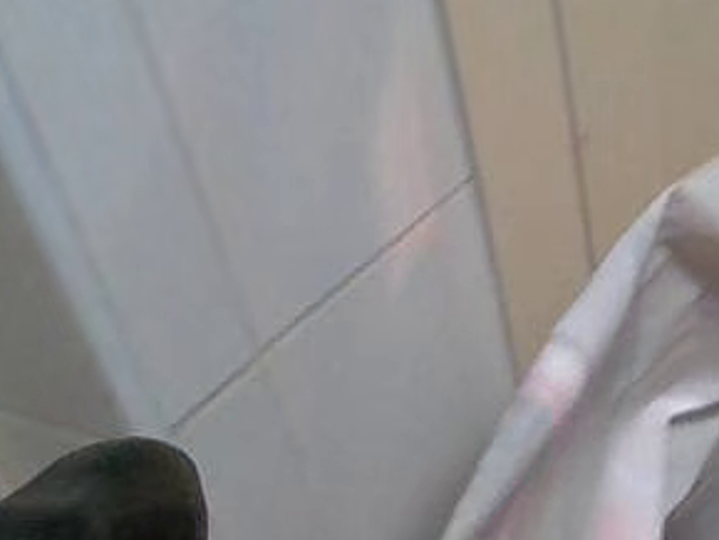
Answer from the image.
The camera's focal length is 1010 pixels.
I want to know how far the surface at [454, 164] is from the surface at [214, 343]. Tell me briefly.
Around 6.8 in.
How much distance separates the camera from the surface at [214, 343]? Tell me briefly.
Looks like 15.8 in.
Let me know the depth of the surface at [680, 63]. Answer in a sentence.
I'd estimate 16.9 in.
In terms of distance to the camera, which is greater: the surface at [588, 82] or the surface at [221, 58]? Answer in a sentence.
That would be the surface at [588, 82].
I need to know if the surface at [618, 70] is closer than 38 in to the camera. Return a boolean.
True
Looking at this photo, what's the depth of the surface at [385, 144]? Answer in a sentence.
The camera is 18.6 in from the surface at [385, 144].
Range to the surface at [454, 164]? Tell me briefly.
20.2 in.
